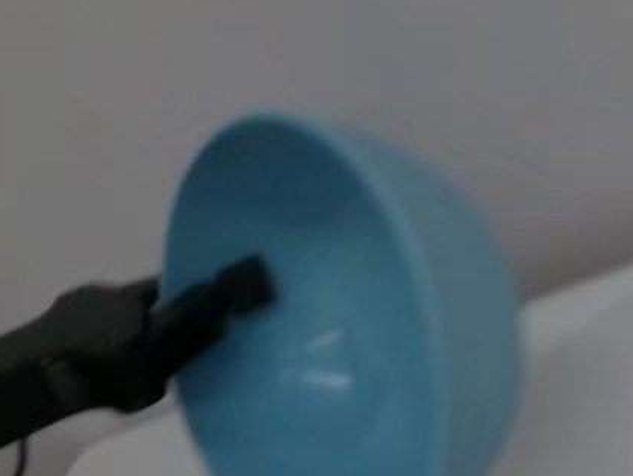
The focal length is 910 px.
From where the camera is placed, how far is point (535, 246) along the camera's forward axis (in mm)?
505

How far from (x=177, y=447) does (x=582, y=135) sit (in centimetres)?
42.0

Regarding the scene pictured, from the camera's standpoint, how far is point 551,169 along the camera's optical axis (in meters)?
0.46

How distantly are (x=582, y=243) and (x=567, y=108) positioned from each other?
0.09 m

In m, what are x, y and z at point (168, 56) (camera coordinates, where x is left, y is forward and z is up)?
(0.076, 0.484, 0.094)

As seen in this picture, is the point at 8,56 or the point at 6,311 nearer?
the point at 8,56

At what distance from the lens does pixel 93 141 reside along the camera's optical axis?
1.805ft

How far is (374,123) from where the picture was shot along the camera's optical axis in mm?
475

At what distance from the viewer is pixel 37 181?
1.943 feet

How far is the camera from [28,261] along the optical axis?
0.66 metres

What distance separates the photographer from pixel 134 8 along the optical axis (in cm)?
46.9

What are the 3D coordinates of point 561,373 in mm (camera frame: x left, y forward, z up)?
(-115, 424, -64)

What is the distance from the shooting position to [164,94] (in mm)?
506

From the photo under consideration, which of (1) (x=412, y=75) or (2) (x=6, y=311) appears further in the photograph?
(2) (x=6, y=311)

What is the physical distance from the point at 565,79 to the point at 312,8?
0.401 feet

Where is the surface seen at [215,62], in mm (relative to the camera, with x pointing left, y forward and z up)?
(51, 478, 90)

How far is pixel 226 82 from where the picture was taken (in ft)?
1.59

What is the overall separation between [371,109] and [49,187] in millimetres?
235

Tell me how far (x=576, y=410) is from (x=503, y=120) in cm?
14.4

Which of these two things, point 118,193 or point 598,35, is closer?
point 598,35

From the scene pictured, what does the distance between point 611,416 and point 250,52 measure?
24.5 centimetres
